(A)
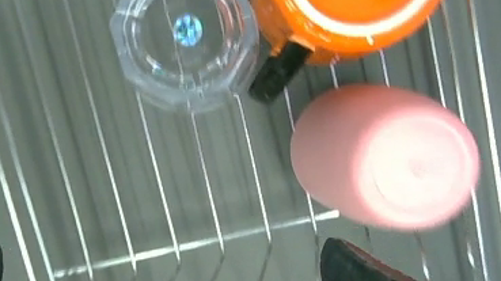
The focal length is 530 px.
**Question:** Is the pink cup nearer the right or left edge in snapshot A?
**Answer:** Right.

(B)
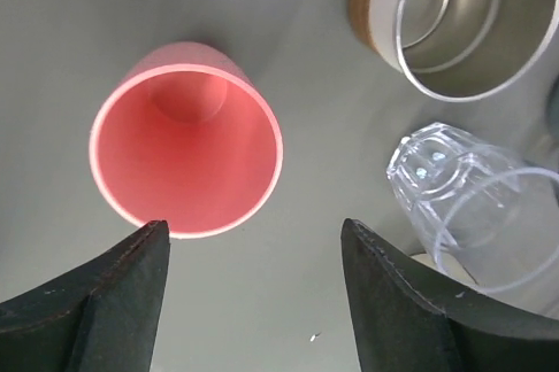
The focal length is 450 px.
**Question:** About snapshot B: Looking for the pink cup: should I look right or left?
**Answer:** Left.

